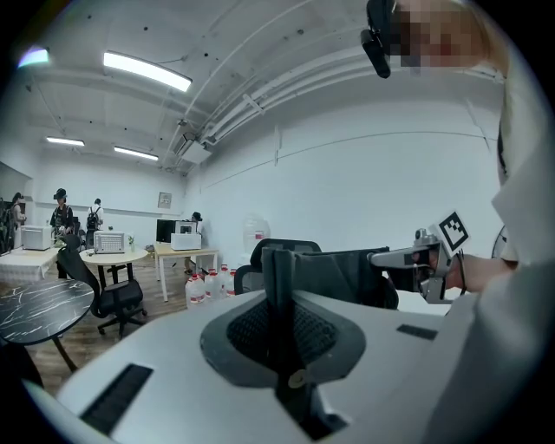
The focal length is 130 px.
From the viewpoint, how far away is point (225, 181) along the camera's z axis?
2564mm

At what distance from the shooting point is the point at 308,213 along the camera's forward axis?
1443mm

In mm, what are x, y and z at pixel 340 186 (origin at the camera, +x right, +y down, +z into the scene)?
(637, -366, 1236)

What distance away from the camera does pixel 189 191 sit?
4106 millimetres

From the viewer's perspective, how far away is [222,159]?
275.9 cm

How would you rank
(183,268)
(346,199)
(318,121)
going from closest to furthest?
(346,199)
(318,121)
(183,268)

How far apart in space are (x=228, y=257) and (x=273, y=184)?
1.591 metres

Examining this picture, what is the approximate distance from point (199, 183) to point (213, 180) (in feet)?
3.491

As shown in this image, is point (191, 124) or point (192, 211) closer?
point (191, 124)

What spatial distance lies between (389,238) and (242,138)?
2886 mm

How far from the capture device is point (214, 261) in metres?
2.359

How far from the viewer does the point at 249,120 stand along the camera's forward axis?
228.6 centimetres

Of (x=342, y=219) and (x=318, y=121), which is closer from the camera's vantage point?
(x=342, y=219)

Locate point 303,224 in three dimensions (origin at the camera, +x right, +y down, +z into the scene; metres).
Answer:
(0.289, 0.017, 1.477)

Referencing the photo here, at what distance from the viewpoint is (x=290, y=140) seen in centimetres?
163.9

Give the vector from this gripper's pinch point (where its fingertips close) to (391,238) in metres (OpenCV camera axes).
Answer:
(0.995, 0.082, 0.830)

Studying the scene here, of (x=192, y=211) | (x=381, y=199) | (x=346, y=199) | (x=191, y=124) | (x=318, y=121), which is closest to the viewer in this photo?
(x=381, y=199)

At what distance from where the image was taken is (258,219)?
1.659 metres

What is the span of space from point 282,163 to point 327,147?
2.057 ft

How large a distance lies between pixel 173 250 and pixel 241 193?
5.085ft

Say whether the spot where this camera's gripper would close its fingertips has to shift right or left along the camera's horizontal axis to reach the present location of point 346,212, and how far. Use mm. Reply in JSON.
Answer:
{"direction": "right", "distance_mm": 664}

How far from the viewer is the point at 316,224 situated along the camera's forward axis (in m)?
1.382

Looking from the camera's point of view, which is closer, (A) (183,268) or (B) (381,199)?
(B) (381,199)

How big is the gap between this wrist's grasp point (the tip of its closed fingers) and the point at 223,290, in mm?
2238

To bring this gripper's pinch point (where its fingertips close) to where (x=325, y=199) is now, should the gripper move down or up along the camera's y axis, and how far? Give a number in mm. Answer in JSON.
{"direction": "up", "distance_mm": 295}

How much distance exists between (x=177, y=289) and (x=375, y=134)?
3.767 m

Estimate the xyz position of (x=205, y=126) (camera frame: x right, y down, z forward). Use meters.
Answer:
(-1.544, -2.057, 2.201)
